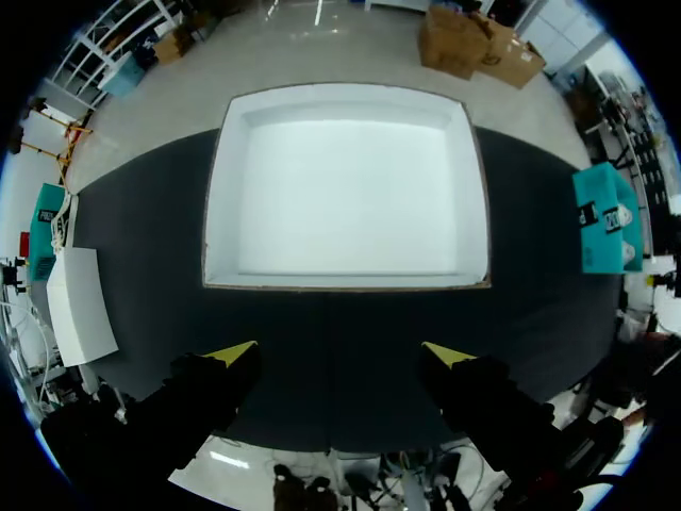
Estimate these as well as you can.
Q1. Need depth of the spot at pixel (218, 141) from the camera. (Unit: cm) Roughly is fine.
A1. That's 25 centimeters.

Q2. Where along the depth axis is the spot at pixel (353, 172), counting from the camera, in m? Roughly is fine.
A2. Roughly 0.35 meters from the viewpoint.

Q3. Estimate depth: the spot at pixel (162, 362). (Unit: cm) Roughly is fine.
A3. 35 centimeters or so.

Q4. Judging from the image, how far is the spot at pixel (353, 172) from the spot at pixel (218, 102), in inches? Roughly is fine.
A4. Straight line: 20 inches.

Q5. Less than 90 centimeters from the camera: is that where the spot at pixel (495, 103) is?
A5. Yes

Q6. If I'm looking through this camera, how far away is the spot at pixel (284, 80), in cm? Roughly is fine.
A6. It's about 48 centimeters away.

